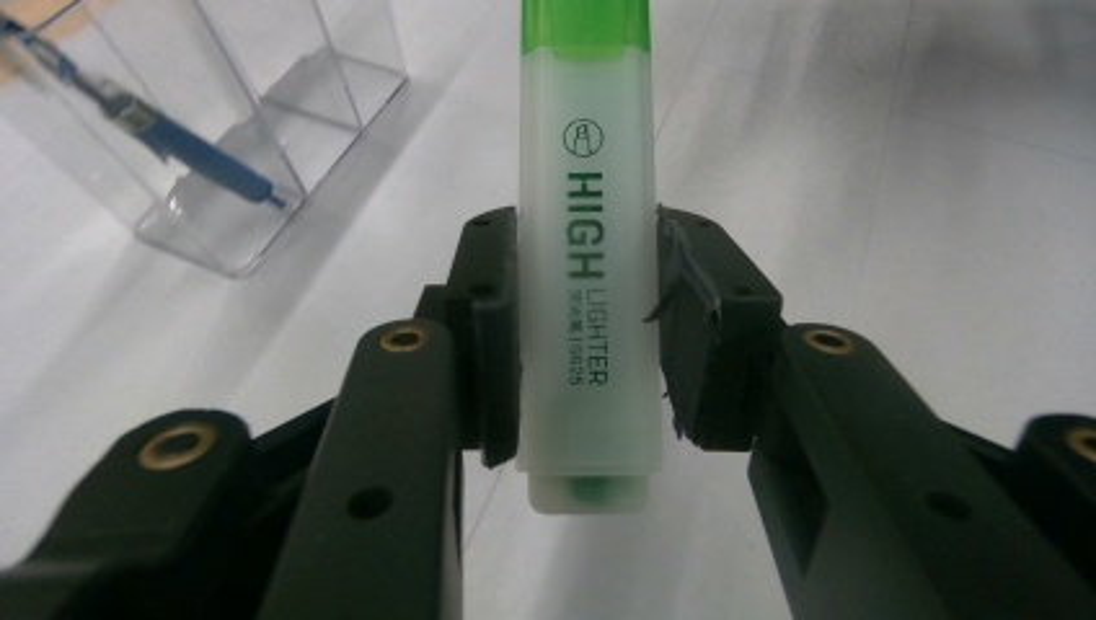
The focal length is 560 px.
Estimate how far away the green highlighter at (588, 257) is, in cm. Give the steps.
True size ≈ 2.2 cm
Edge pixels: (520, 257), (655, 257)
Size in the image = 655 - 520 = 135 px
Distance = focal length × true size / size in the image = 560 × 2.2 / 135 = 9.1 cm
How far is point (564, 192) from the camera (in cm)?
8.8
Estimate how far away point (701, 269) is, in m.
0.085
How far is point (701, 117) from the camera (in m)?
0.250
